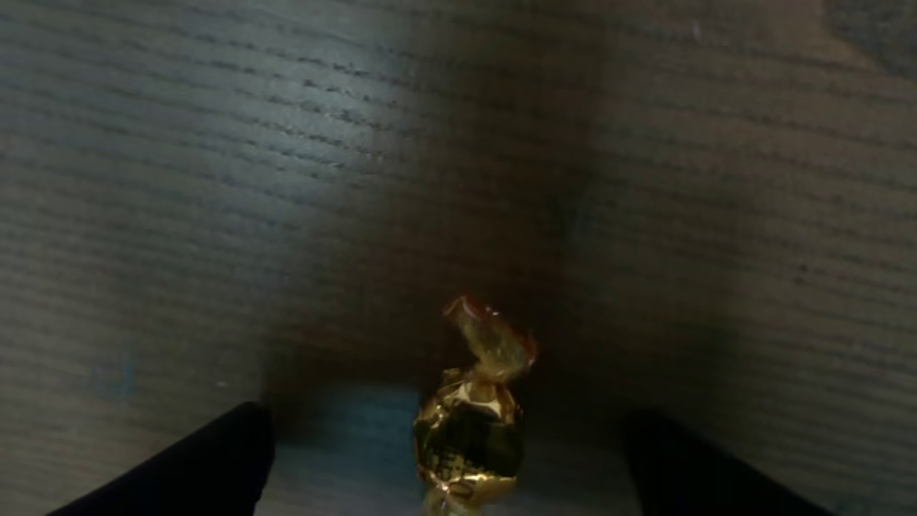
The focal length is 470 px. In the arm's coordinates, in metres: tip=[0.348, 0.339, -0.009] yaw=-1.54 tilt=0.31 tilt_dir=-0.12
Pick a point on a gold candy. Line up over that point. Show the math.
Gold candy: at (470, 422)
Going straight down, the gripper lands at: (461, 401)
Gap right in the picture ≈ 0.002 m
Gap up in the picture ≈ 0.006 m, after correcting for the viewing angle (in raw pixels, the point is below the landing spot)
Picture right, in the arm's axes = (cos(yaw), sin(yaw)) = (cos(-1.54), sin(-1.54)) = (0.031, -1.000)
Picture up, in the arm's axes = (-sin(yaw), cos(yaw)) = (1.000, 0.031)
Move = gap right * picture right + gap up * picture up = 0.002 * (0.031, -1.000) + 0.006 * (1.000, 0.031) = (0.006, -0.002) m
Target = tip + move = (0.348, 0.339) + (0.006, -0.002) = (0.354, 0.337) m
Length of the move = sqrt(0.006^2 + (-0.002)^2) = 0.006 m
Lined up before moving (within 0.02 m)? 0.006 < 0.02, so yes
